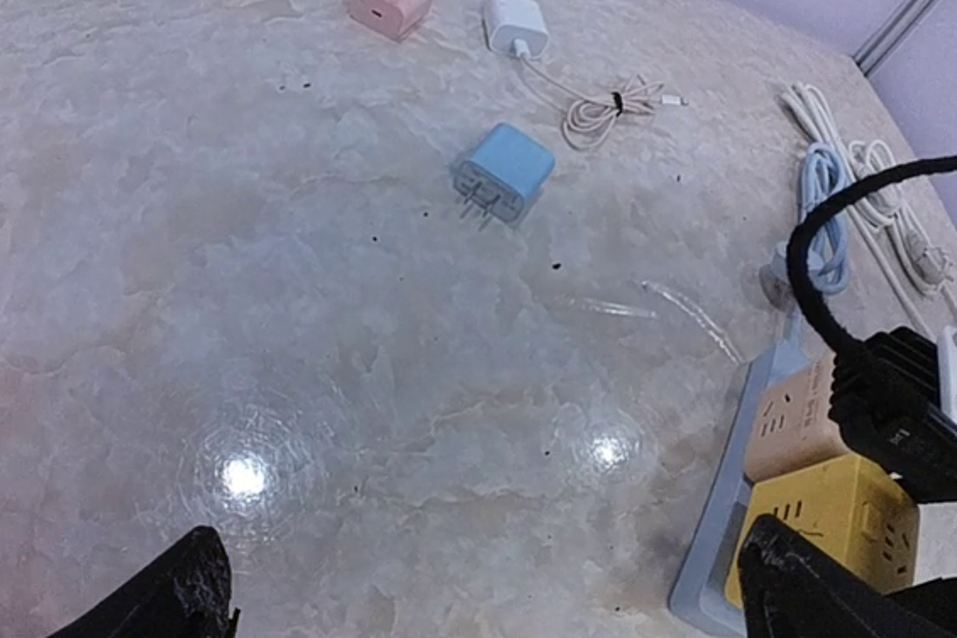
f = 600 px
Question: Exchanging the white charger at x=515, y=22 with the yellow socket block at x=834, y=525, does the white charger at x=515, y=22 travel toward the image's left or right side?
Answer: Right

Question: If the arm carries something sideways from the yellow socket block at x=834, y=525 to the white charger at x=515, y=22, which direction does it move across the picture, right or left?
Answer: Left

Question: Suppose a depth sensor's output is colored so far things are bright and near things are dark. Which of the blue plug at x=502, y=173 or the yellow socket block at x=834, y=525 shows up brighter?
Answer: The blue plug

